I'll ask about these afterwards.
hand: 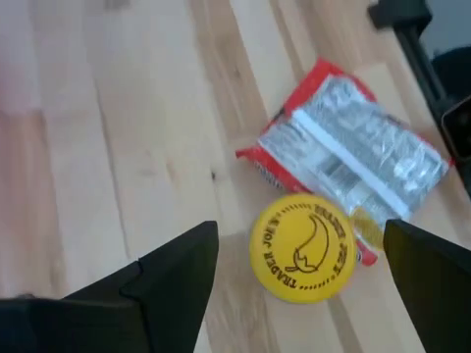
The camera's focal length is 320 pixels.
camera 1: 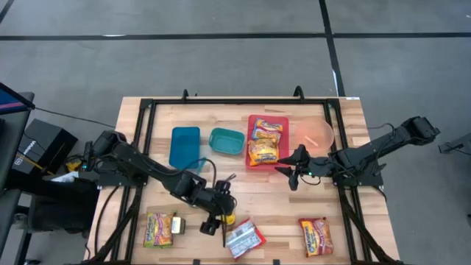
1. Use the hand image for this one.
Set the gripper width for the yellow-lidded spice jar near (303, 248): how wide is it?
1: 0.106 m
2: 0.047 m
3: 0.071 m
2
